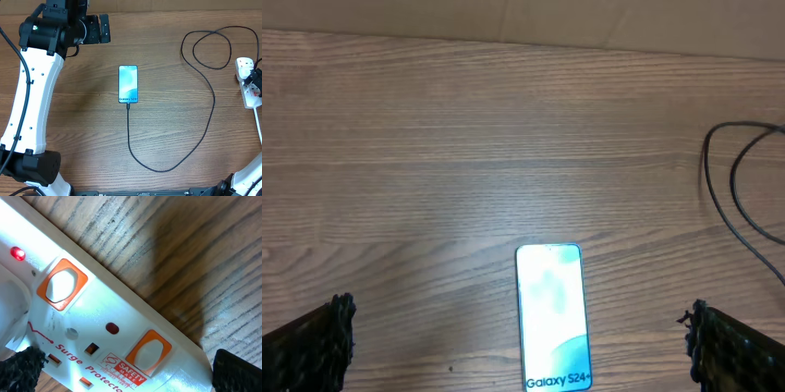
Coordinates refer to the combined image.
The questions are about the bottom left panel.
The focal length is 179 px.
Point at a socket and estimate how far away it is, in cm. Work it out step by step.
Pixel: (117, 331)
Edge pixels: (49, 353), (113, 276)
Span in the image = sqrt((113 - 49)^2 + (353 - 276)^2) = 100 px
Actual span ≈ 5.3 cm
Depth = focal length * actual span / span in the image = 179 * 5.3 / 100 = 9.5 cm
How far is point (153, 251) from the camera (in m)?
0.093
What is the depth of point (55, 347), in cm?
9.3
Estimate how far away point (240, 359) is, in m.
0.078
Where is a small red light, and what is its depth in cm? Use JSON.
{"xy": [18, 252], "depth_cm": 7.9}
